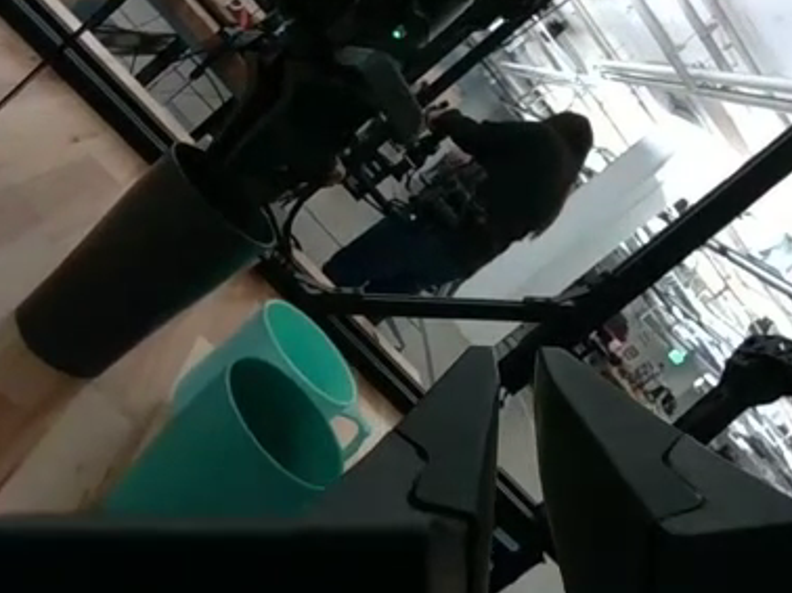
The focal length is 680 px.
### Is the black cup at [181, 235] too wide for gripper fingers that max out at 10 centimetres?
Nope.

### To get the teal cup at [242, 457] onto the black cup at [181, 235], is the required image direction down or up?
up

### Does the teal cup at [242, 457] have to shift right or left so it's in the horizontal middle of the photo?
right

